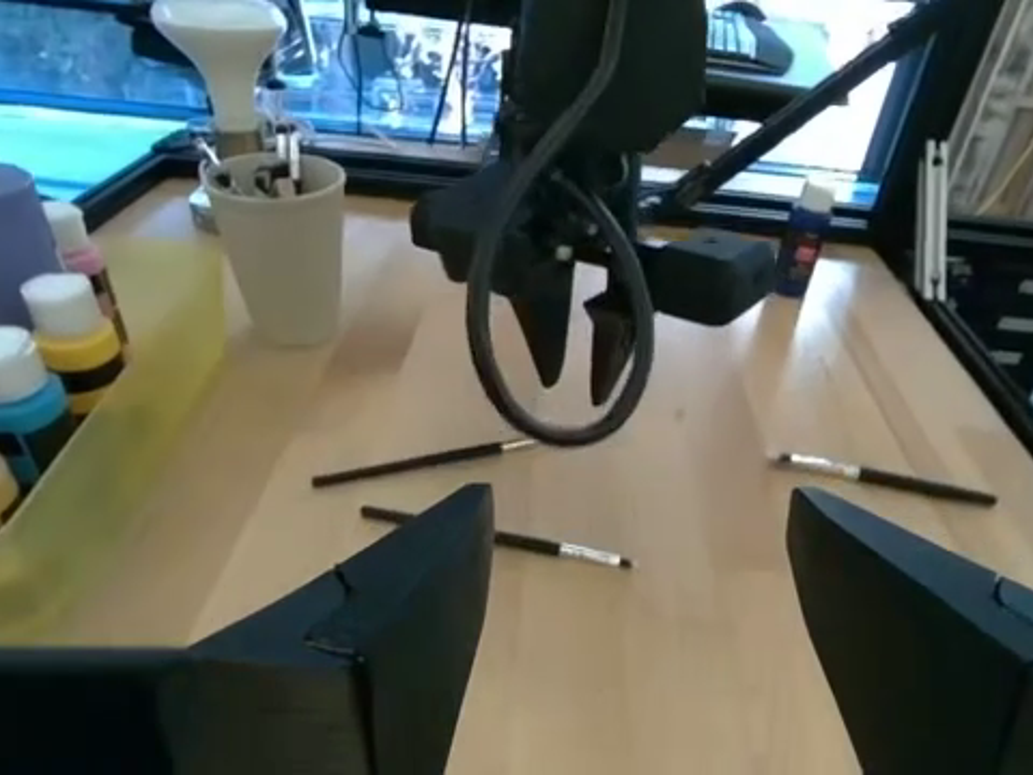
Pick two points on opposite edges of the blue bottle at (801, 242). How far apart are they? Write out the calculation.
True span ≈ 9.5 cm
Endpoints: (784, 296), (821, 185)
Span in the image = √((821 - 784)² + (296 - 185)²) = 117 px
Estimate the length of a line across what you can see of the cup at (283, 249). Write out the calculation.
True span ≈ 6.7 cm
Endpoints: (227, 249), (341, 249)
Span in the image = 341 - 227 = 114 px
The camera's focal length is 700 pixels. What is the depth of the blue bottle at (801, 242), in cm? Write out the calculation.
Distance from the camera = focal length · true span / span in the image = 700 · 9.5 / 117 = 56.8 cm
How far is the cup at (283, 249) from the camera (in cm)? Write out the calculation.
Distance from the camera = focal length · true span / span in the image = 700 · 6.7 / 114 = 41.1 cm
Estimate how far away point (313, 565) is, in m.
0.330
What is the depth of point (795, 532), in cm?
10.4
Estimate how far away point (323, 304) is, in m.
0.466
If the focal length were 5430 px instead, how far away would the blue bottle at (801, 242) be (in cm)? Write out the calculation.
Distance from the camera = focal length · true span / span in the image = 5430 · 9.5 / 117 = 440.9 cm
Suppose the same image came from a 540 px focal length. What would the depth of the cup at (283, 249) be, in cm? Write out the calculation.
Distance from the camera = focal length · true span / span in the image = 540 · 6.7 / 114 = 31.7 cm
